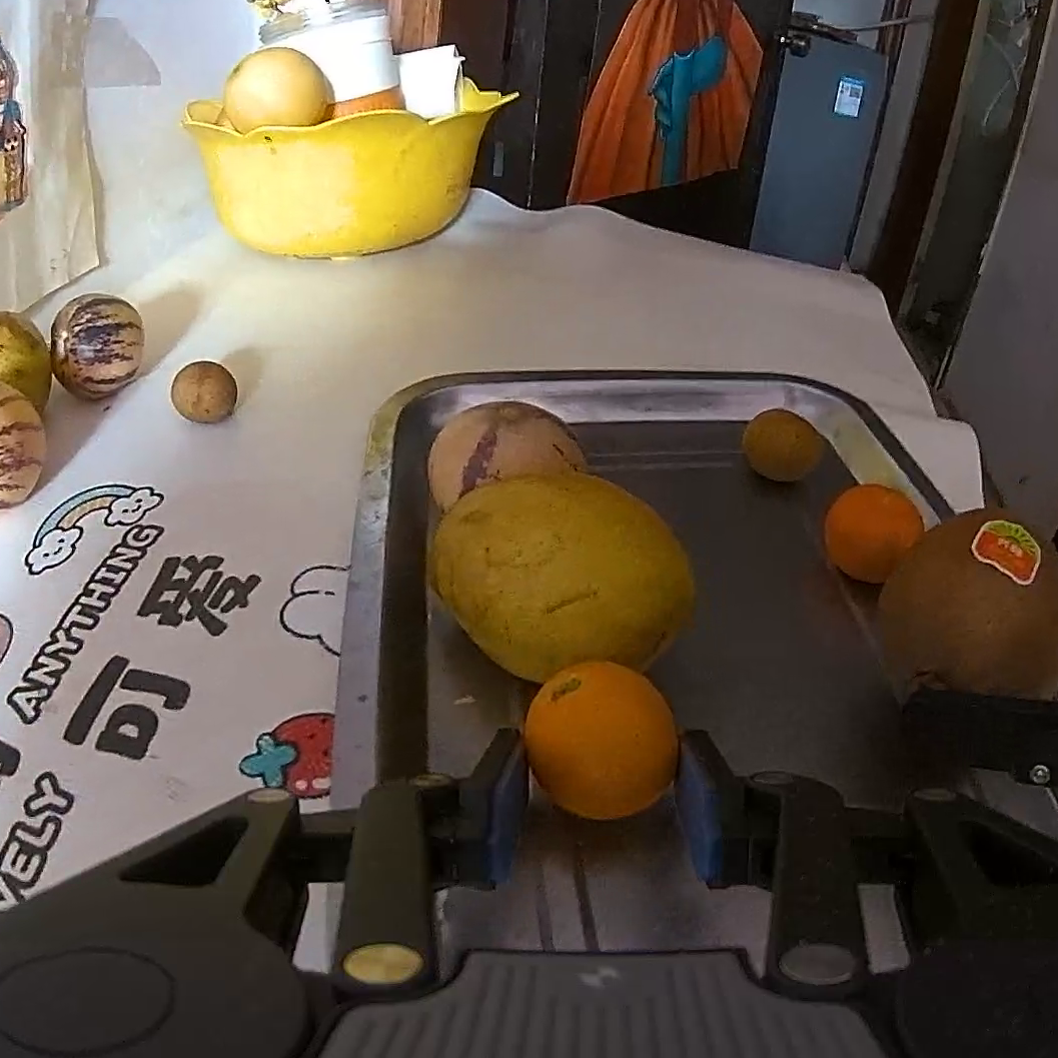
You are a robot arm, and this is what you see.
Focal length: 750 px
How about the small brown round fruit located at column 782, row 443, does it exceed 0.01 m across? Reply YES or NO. YES.
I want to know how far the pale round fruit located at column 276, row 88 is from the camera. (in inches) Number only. 11.6
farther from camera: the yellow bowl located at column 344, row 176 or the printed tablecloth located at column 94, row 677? yellow bowl
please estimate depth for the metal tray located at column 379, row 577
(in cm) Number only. 20.4
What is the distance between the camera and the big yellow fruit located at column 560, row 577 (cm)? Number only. 16.6
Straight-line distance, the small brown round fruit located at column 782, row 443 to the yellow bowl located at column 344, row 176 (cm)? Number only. 27.9
